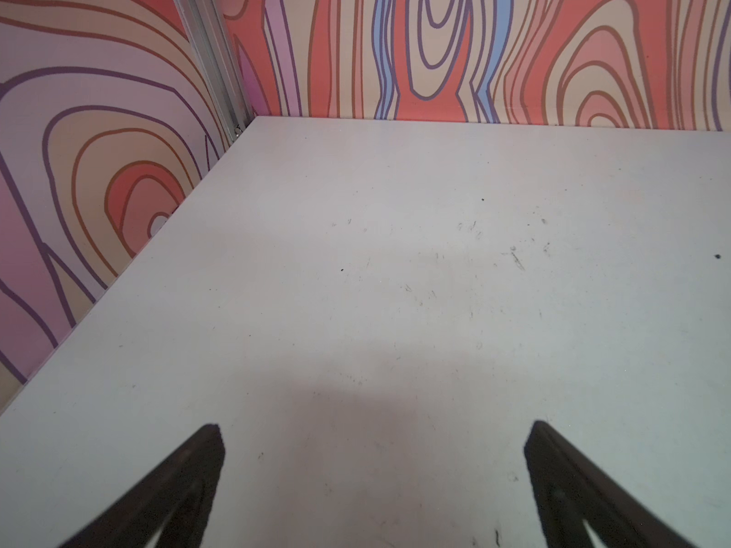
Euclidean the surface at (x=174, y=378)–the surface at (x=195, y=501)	5.2 inches
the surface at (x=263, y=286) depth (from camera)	9.3 inches
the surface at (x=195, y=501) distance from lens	3.3 inches
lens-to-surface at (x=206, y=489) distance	3.5 inches
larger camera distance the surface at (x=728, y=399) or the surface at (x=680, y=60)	the surface at (x=680, y=60)
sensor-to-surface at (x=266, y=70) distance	16.2 inches
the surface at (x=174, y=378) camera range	7.7 inches
